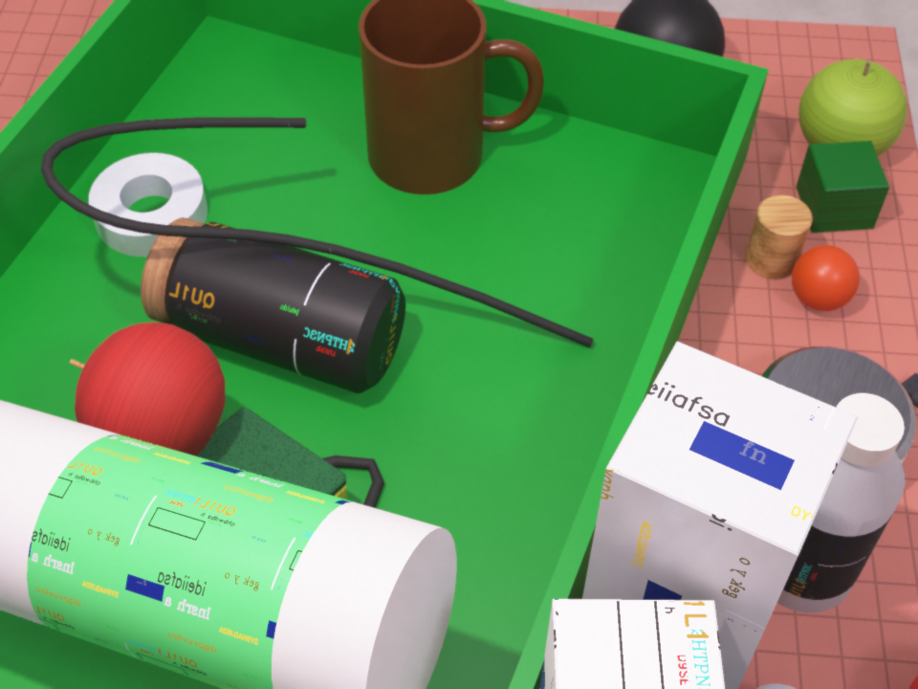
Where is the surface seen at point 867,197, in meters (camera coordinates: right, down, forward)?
(0.247, -0.089, 0.796)

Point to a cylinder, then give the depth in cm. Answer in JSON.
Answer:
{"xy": [777, 236], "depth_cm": 76.7}

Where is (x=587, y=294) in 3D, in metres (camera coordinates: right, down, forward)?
(0.077, -0.030, 0.785)

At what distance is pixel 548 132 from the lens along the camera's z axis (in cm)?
86.7

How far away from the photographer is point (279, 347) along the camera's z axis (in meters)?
0.708

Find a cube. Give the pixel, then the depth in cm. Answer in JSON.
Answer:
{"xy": [842, 186], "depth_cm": 78.9}

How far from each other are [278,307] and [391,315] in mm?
62

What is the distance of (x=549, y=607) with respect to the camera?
0.586 metres

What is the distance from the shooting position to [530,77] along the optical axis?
801 mm

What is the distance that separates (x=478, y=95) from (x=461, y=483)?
241mm

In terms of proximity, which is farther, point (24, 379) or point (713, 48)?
point (713, 48)

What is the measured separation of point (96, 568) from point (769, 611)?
263mm

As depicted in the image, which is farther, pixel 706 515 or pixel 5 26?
pixel 5 26

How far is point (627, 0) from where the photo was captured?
2.007 m

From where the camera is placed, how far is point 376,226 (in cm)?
81.7

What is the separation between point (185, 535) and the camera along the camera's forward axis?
0.521 meters

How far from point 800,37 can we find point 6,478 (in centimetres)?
63.5

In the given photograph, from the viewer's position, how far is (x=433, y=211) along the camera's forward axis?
0.824 m

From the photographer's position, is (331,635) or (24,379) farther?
(24,379)
